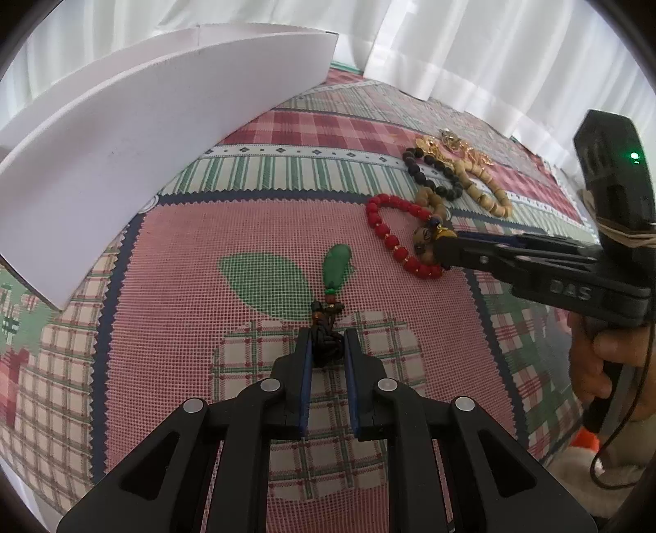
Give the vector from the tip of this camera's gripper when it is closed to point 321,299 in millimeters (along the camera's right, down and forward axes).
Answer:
(-2, -20, 10)

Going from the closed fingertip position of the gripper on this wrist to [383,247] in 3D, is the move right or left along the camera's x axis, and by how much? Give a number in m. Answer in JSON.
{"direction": "right", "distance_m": 0.040}

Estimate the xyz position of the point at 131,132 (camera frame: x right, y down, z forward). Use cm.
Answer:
(-11.9, -8.5, 10.3)

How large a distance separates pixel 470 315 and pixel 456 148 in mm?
267

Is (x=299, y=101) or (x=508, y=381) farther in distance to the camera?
(x=299, y=101)

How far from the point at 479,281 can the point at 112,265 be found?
10.42 inches

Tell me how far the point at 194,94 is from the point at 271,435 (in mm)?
211

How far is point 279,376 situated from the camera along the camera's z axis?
0.286 feet

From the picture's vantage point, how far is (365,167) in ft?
0.711

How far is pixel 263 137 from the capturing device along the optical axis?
0.215m

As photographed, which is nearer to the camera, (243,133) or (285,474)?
(285,474)

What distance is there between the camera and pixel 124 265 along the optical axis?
12.3 centimetres

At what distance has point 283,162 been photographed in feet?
0.652

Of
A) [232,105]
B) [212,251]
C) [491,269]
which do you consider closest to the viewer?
[491,269]

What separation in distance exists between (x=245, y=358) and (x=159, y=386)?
0.163ft

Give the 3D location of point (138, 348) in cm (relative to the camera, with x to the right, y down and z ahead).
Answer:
(-9.8, 4.1, 10.2)

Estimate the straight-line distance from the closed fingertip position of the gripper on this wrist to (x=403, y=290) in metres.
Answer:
0.059

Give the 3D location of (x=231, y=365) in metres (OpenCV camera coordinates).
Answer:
(-0.046, 0.046, 0.111)

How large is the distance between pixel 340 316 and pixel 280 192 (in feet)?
0.332

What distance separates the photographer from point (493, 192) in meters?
0.268

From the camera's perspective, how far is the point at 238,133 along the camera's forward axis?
0.214 meters

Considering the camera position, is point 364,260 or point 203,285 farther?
point 364,260

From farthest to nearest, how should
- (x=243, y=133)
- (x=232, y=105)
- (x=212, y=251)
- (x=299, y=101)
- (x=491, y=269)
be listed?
1. (x=299, y=101)
2. (x=243, y=133)
3. (x=232, y=105)
4. (x=212, y=251)
5. (x=491, y=269)

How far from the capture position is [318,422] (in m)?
0.103

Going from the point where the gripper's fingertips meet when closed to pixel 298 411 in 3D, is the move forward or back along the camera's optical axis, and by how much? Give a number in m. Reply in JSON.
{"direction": "back", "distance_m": 0.060}

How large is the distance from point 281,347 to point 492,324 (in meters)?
0.150

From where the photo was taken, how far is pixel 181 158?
16.5 centimetres
